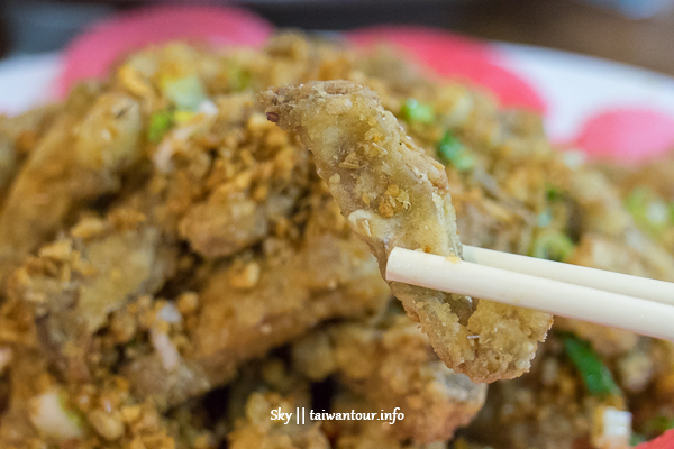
Is it the spot at pixel (416, 248) or the spot at pixel (53, 381) that's closer to the camera? the spot at pixel (416, 248)
which is deeper the spot at pixel (89, 260) or the spot at pixel (439, 336) the spot at pixel (89, 260)
How far does the chopped green onion located at (590, 367) lie from the point of view of this shot? Roughly is fine. around 6 inches
what's the real distance the spot at pixel (53, 381) to the chopped green onion located at (590, 367)
Roughly is fine. around 4 inches
